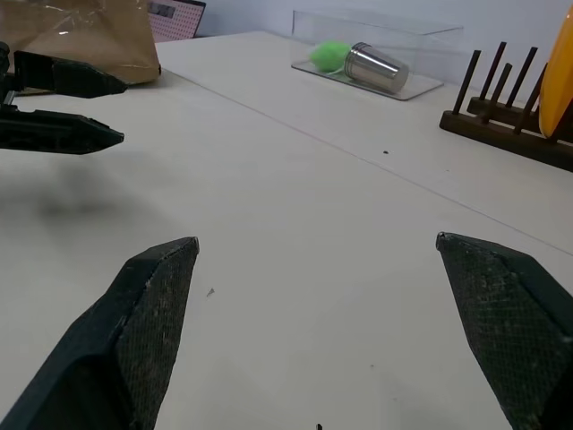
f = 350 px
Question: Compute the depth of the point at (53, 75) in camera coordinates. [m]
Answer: 0.256 meters.

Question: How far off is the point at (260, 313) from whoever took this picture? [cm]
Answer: 19.3 centimeters.

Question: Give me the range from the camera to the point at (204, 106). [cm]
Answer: 45.5 centimeters.

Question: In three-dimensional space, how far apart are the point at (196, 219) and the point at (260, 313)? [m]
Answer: 0.095 meters.

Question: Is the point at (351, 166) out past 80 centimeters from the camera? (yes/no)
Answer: No.

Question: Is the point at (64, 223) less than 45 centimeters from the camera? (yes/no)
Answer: Yes.

